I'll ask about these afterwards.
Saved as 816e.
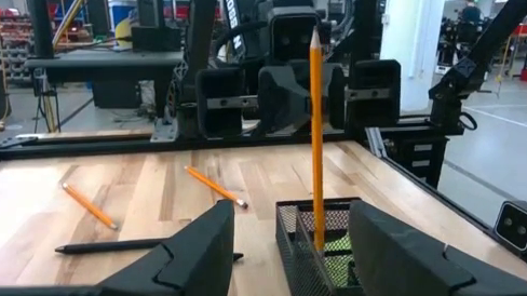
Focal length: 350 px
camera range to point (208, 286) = 7.3 cm.
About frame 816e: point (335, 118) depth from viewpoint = 30.6 cm.
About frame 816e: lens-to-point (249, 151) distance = 68.7 cm.
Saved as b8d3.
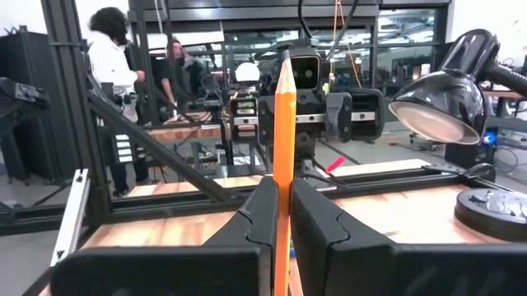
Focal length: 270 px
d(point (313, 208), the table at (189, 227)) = 41.5 cm.
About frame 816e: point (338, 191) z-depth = 53.2 cm.
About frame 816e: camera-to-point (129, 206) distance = 47.0 cm.
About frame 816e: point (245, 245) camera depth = 37.8 cm.
